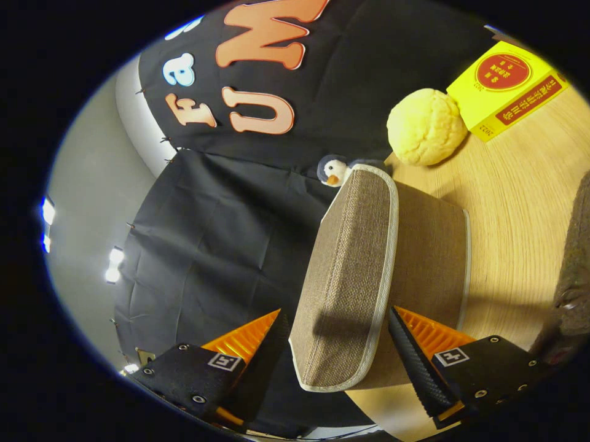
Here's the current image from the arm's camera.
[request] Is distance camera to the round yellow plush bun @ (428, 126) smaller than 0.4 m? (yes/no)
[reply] yes
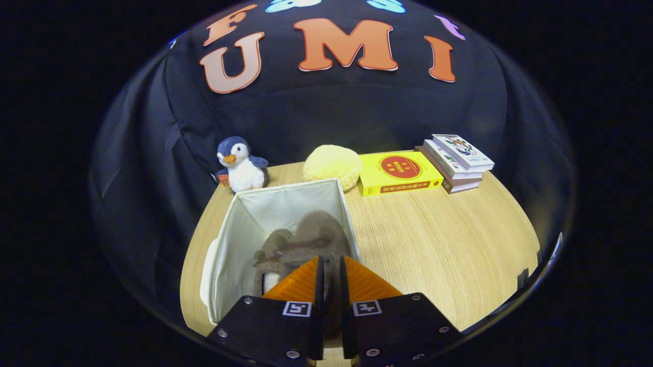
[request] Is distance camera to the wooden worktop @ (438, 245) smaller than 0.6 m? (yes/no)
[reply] yes
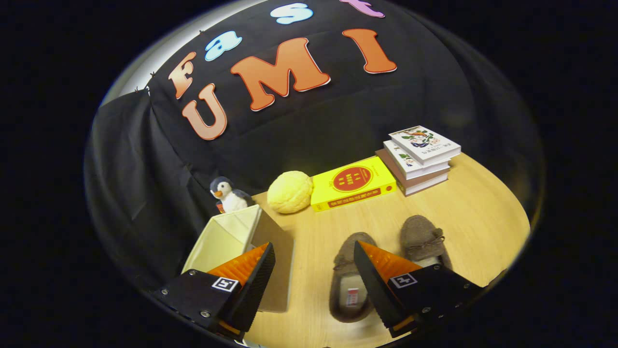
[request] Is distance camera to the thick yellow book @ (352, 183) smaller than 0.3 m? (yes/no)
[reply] no
